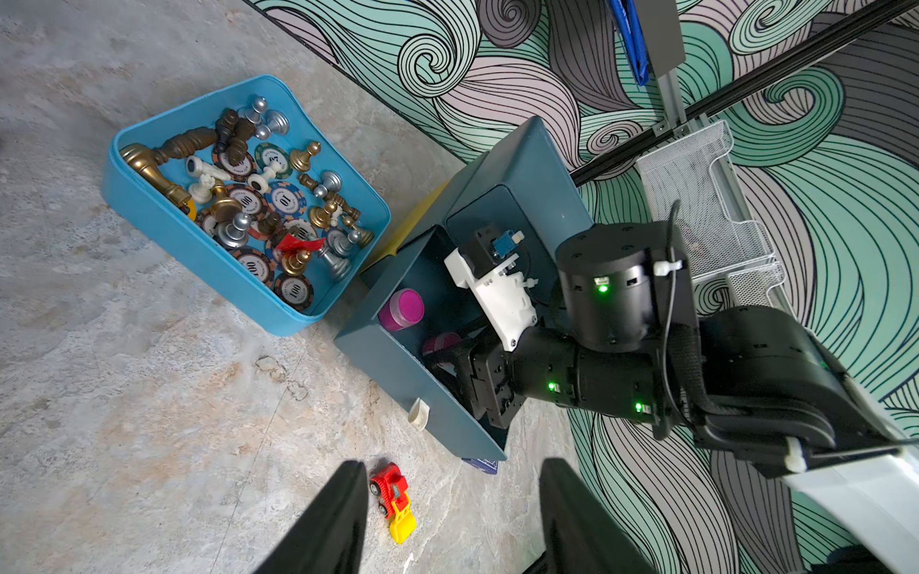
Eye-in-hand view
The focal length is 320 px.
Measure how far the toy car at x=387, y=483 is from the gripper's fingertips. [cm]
I estimate 28.3 cm.
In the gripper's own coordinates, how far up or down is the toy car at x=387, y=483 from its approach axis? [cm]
Move the gripper 22.9 cm down.
